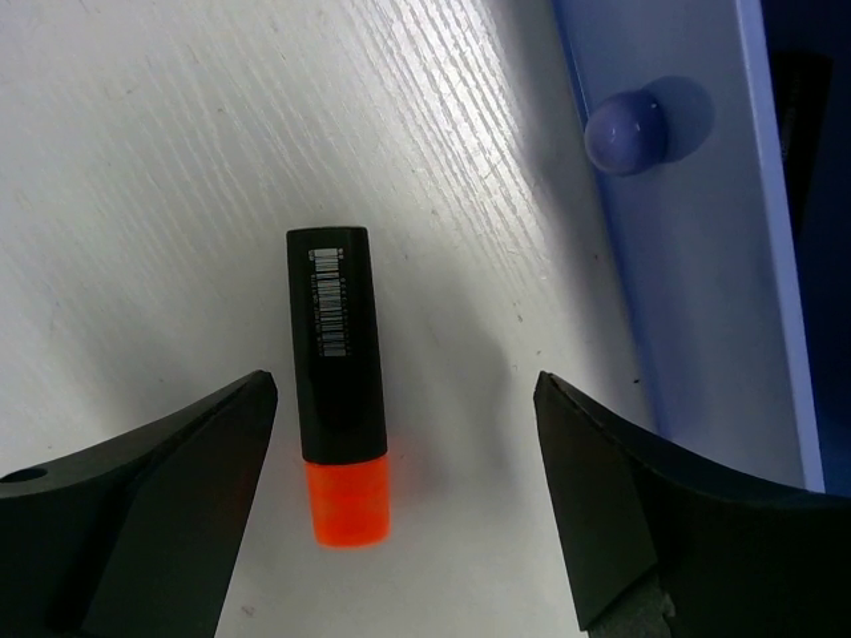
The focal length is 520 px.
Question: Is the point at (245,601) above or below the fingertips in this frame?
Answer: Below

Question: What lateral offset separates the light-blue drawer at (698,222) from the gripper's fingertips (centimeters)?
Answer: Right: 6.6 centimeters

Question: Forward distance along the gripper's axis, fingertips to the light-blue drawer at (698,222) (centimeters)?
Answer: 0.8 centimeters

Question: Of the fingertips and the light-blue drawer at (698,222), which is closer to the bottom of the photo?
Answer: The fingertips

